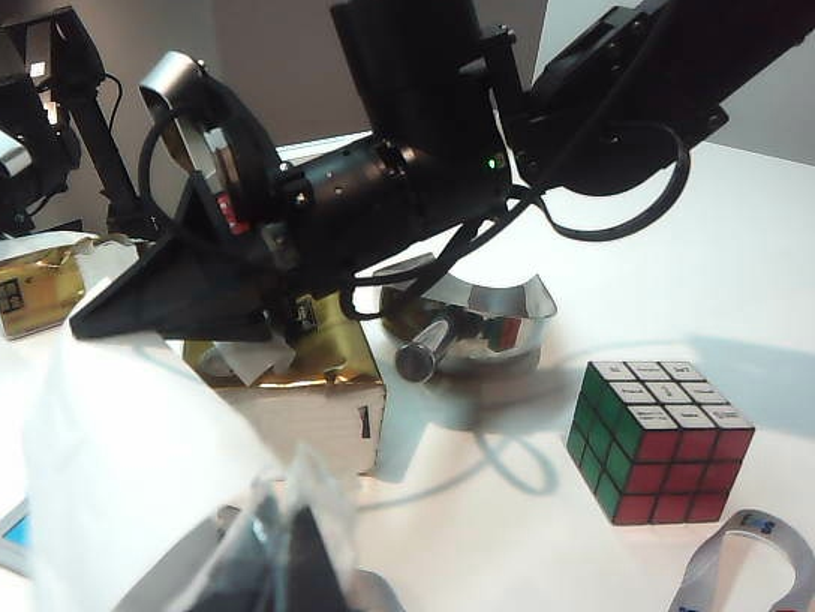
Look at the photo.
What's the distance between the gripper's fingertips and the tissue box at (x=324, y=402)?
a: 0.390m
b: 0.231m
c: 0.655m
d: 0.138m
b

